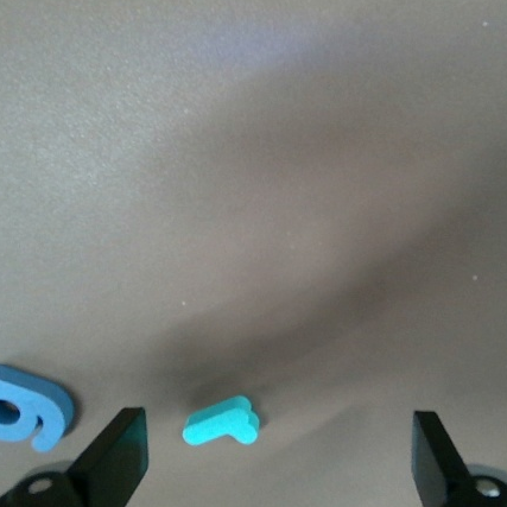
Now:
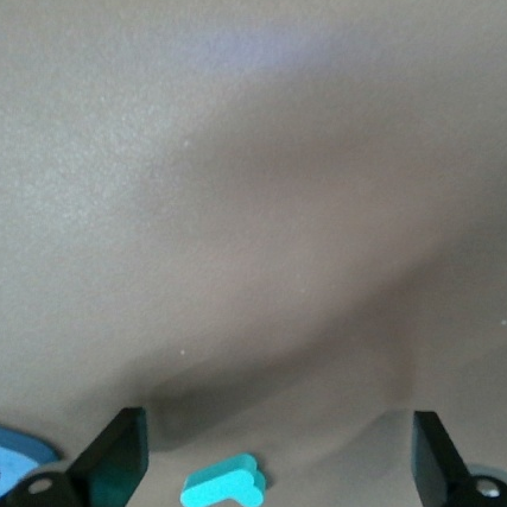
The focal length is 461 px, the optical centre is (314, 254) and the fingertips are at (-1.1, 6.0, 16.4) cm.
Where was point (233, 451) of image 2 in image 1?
[230, 393]
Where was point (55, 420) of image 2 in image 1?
[68, 365]
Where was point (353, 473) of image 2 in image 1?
[339, 414]
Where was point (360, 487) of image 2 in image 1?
[346, 427]
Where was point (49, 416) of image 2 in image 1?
[63, 361]
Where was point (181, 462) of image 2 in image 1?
[182, 403]
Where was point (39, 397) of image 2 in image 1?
[54, 343]
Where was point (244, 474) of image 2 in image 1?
[239, 413]
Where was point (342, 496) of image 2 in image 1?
[330, 437]
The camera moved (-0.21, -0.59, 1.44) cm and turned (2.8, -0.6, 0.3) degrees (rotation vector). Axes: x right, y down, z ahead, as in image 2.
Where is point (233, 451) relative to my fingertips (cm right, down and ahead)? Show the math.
Match in image 1: (230, 393)
Lens distortion: small
Corrected for the turn = (230, 393) rotated by (-2.8, 0.6, -0.3) degrees = (234, 418)
Parallax in y = 418 - 451 = -33 px
Pixels from centre = 418 - 254 = 164 px
Depth = (focal length * move down - pixels from centre * move ahead) / parallax = (461 * (-0.59) - 164 * 1.44) / (-33) = (-271.99 - 236.16) / (-33) = -508.15 / (-33) = 15.4 cm
Right of the camera = (x - centre x) * depth / focal length = (233 - 314) * 15.4 / 461 = -2.7 cm
Down from the camera = (y - centre y) * depth / focal length = (451 - 254) * 15.4 / 461 = 6.6 cm
From the fingertips = (right, down, depth) - fingertips = (-2.7, 6.6, 15.4) - (-1.1, 6.0, 16.4) = (-1.6, 0.6, -1.0) cm
Between the fingers? yes
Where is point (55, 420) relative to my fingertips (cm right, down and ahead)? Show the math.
Match in image 1: (68, 365)
Lens distortion: small
Corrected for the turn = (68, 365) rotated by (-2.8, 0.6, -0.3) degrees = (72, 390)
Parallax in y = 390 - 420 = -30 px
Pixels from centre = 390 - 254 = 136 px
Depth = (focal length * move down - pixels from centre * move ahead) / parallax = (461 * (-0.59) - 136 * 1.44) / (-30) = (-271.99 - 195.84) / (-30) = -467.83 / (-30) = 15.6 cm
Right of the camera: about -8.9 cm
Down from the camera: about 5.7 cm
From the fingertips = (right, down, depth) - fingertips = (-8.9, 5.7, 15.6) - (-1.1, 6.0, 16.4) = (-7.8, -0.3, -0.8) cm
Between the fingers? no
